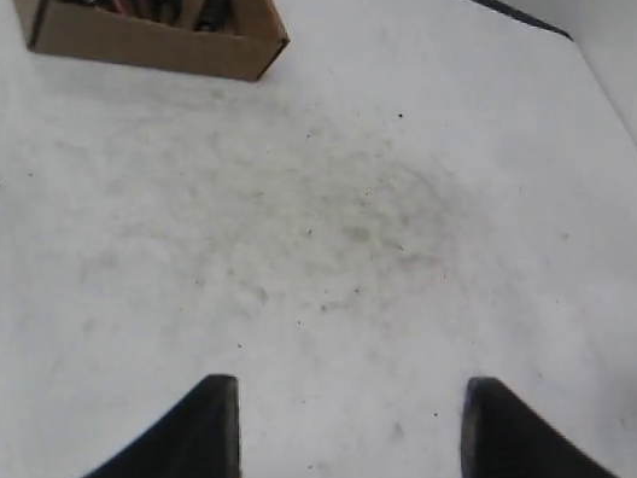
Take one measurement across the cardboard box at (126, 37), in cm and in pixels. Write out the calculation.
True size ≈ 15.4 cm
Edges: (25, 37), (287, 37)
Size in the image = 287 − 25 = 262 px
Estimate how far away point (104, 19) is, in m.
0.32
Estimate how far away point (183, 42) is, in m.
0.35
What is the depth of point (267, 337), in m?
0.31
